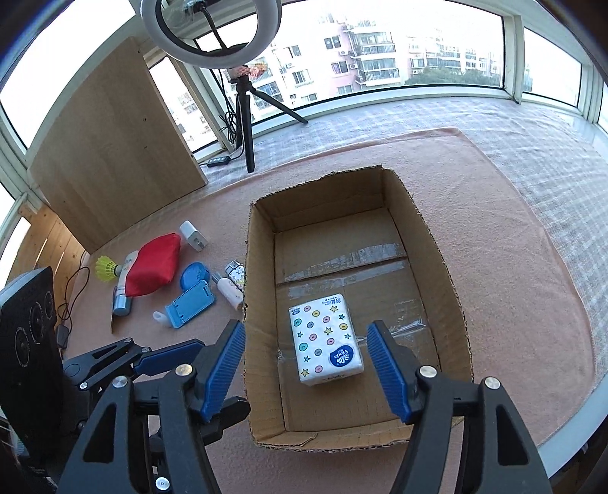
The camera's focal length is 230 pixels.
Along the camera's viewing axis, the point at <465, 267> is 218 mm out.
From where the picture was taken, the point at <298, 279> is about 266 mm away.
The direct distance between the point at <367, 453> and the point at <112, 295> works out to 546 mm.
The point at <112, 295> appears at a camera distance of 386 mm.
The distance between the lens and the point at <201, 391> is 65 mm.
